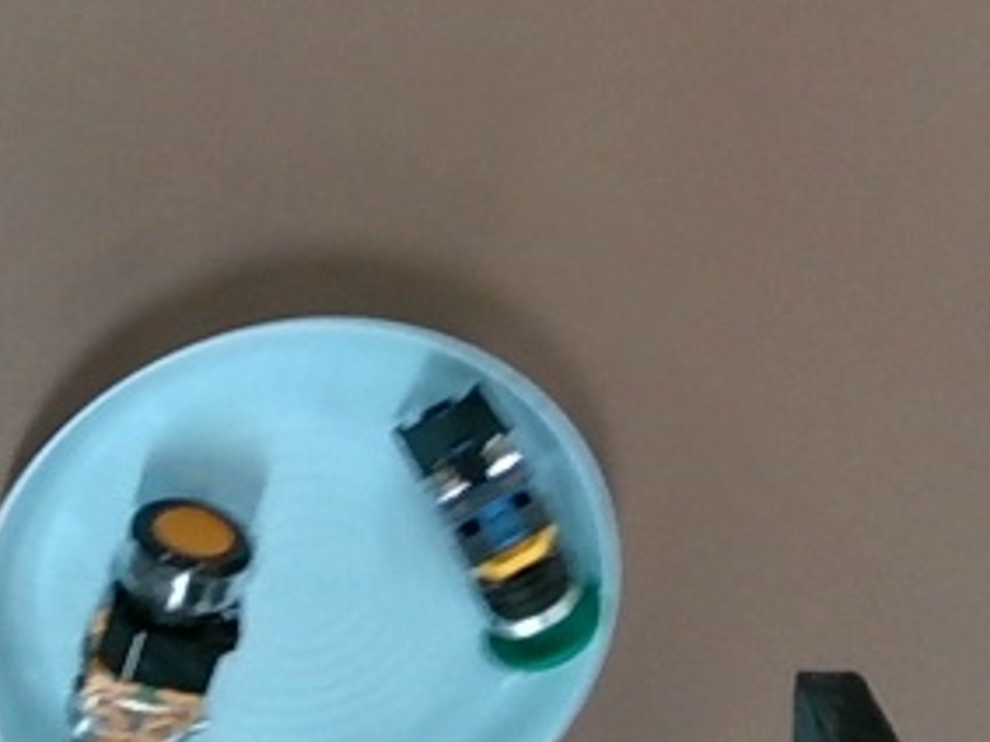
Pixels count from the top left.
**Question:** Compute the depth of the orange switch at column 159, row 624 in camera coordinates. I need it in m.
**Answer:** Approx. 0.373 meters.

**Question:** How about the black switch at column 505, row 530, does it exceed 0.01 meters across? Write 1 for yes and 0 for no.
**Answer:** 1

**Question:** wondering how long the black switch at column 505, row 530 is
I need it in m.
**Answer:** Approx. 0.085 meters.

